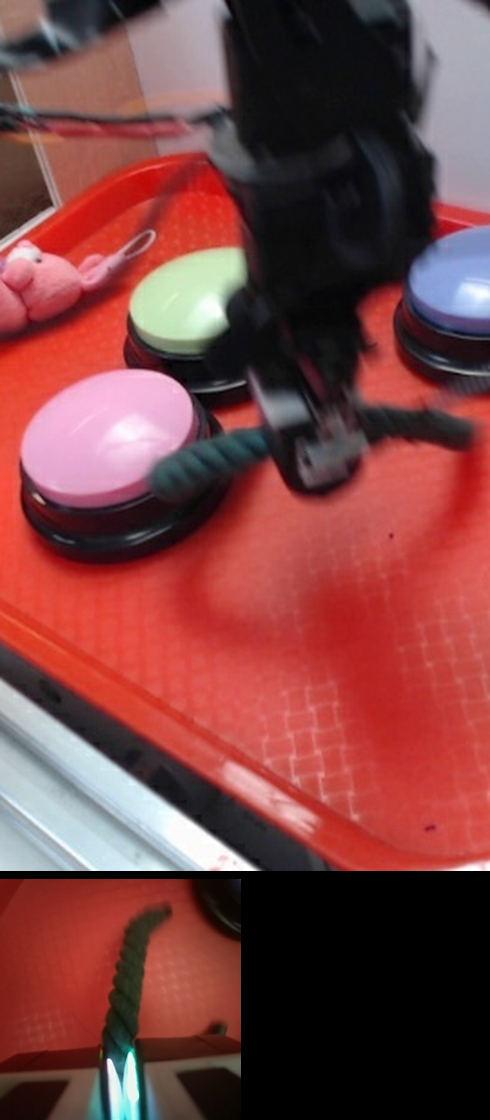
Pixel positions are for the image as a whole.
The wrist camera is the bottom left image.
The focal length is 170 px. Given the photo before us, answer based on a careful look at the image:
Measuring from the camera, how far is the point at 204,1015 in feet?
0.368

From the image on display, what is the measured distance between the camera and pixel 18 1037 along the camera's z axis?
4.50 inches

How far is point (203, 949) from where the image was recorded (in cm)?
10.9

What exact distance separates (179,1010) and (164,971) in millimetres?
29

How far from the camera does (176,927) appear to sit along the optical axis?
10.8 cm

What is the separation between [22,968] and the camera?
111mm

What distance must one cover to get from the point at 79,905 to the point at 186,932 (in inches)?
2.88

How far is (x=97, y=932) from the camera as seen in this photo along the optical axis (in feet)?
0.358

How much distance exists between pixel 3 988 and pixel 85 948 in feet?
0.211

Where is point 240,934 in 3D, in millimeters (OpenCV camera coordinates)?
(79, -43, 103)

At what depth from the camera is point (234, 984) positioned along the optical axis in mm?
111

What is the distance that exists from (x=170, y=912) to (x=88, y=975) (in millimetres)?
69

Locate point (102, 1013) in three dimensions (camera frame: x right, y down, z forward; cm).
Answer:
(-1.2, 0.9, 11.3)

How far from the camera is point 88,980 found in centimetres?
11.1
